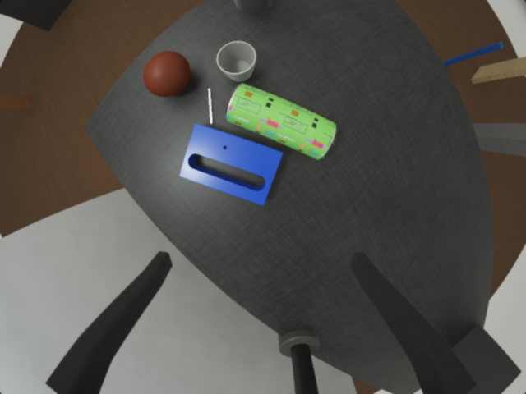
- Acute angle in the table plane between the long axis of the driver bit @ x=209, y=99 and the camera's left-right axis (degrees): 85
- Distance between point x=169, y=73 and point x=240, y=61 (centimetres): 10.2
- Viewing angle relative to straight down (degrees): 13
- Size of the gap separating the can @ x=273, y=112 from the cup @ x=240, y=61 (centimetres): 0.9
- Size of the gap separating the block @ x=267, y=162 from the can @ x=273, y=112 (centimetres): 1.0
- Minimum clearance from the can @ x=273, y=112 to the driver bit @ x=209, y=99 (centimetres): 2.6
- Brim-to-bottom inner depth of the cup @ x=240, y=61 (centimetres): 4.6
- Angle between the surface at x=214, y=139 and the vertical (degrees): 90
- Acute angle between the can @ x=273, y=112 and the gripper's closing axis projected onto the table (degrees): 23
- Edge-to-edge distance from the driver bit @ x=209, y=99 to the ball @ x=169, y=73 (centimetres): 3.1
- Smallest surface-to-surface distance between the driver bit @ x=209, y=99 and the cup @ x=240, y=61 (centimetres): 3.1
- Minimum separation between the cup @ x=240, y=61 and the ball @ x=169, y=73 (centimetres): 4.2
